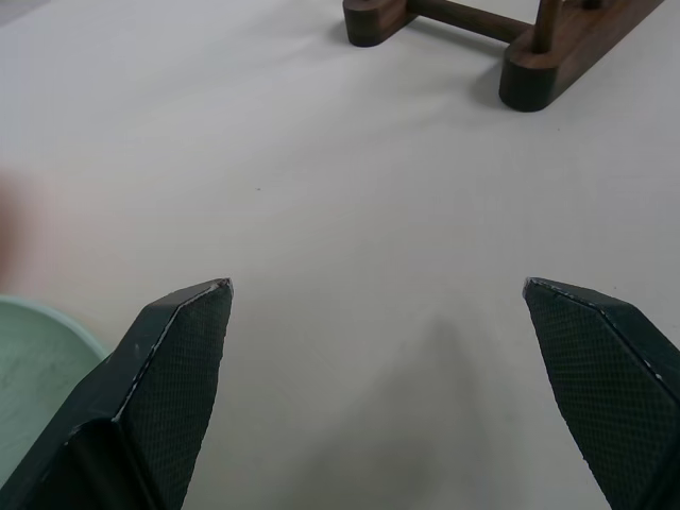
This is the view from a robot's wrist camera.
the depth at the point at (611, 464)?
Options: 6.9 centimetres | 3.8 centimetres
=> 6.9 centimetres
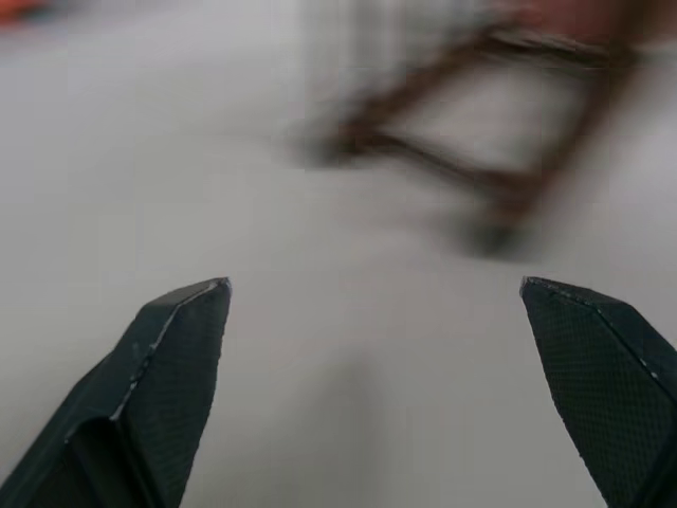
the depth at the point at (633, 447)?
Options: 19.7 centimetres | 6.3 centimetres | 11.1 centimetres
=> 6.3 centimetres
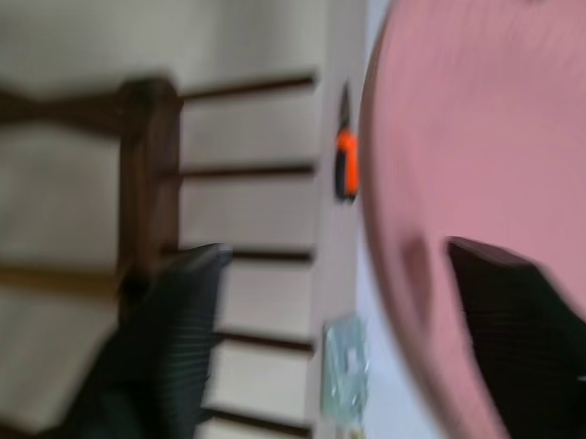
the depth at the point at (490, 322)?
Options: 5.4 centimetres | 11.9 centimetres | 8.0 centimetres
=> 8.0 centimetres
